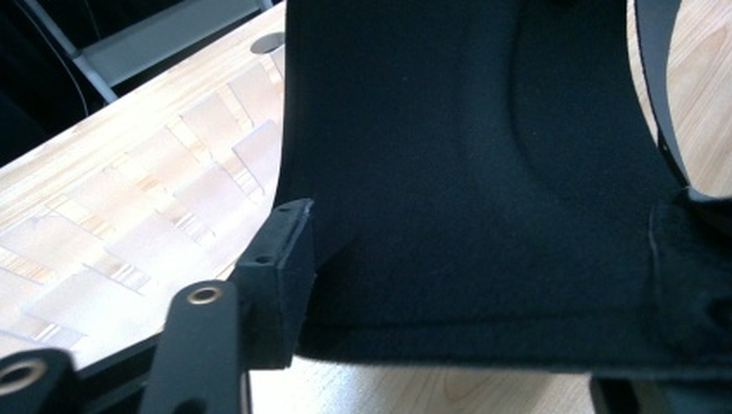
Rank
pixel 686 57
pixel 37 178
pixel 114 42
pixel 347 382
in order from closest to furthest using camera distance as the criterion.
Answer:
1. pixel 347 382
2. pixel 686 57
3. pixel 37 178
4. pixel 114 42

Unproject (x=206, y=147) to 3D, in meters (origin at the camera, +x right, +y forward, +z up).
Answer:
(-0.112, 0.259, 0.043)

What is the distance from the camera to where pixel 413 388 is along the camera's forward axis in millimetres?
172

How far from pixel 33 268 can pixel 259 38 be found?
337 mm

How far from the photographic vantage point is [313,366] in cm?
18.8

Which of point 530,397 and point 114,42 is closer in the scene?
point 530,397

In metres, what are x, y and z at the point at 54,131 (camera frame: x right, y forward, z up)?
(-1.163, 1.370, 0.287)

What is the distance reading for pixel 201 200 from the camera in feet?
0.659

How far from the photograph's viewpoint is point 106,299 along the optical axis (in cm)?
18.4

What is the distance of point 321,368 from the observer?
0.186m

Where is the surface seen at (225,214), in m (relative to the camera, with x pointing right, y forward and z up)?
(-0.083, 0.216, -0.003)

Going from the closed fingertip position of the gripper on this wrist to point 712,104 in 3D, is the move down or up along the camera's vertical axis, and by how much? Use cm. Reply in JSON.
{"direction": "up", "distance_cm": 7.3}

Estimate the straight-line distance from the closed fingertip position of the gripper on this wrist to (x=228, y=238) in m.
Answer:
0.147

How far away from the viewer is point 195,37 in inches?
65.31

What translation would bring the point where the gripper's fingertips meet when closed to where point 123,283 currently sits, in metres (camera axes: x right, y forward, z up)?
(-0.133, 0.075, -0.032)

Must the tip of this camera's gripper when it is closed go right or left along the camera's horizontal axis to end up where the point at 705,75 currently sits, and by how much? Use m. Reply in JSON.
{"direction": "right", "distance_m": 0.225}

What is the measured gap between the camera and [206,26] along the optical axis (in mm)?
1676

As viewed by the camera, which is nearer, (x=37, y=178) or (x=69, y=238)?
(x=69, y=238)

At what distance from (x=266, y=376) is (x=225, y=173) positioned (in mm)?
110

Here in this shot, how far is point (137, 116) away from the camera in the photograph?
0.389m

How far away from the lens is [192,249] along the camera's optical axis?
209 millimetres

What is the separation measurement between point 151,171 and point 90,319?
96 mm

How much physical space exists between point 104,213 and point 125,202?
13mm

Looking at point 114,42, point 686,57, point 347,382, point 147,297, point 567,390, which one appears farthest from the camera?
point 114,42

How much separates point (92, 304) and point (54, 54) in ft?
5.623

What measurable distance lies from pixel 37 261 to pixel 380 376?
0.676 feet

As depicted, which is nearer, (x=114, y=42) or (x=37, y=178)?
(x=37, y=178)
